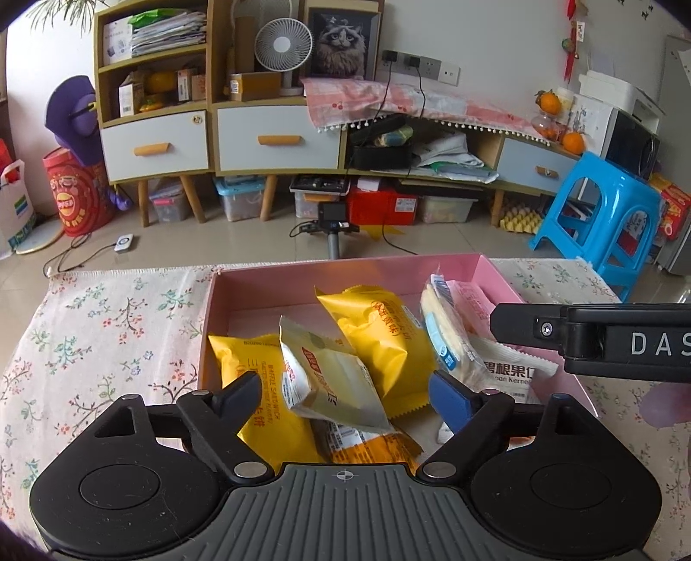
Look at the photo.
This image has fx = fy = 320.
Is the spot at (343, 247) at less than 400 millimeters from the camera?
No.
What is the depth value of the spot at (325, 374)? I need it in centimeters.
17.8 centimeters.
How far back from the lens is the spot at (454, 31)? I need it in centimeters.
83.6 centimeters.
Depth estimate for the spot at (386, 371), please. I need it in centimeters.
19.7 centimeters.
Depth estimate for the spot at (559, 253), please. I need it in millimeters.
1056 millimeters.
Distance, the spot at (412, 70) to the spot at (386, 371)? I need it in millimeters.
1143 millimeters.
